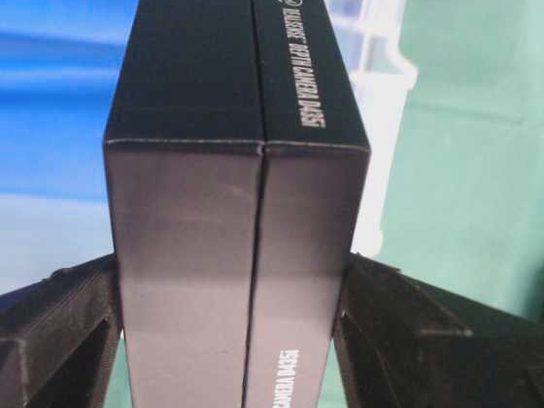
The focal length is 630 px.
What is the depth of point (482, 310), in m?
0.106
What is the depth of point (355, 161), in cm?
11.0
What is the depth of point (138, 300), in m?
0.131
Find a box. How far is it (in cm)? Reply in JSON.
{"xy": [185, 140], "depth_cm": 10.6}
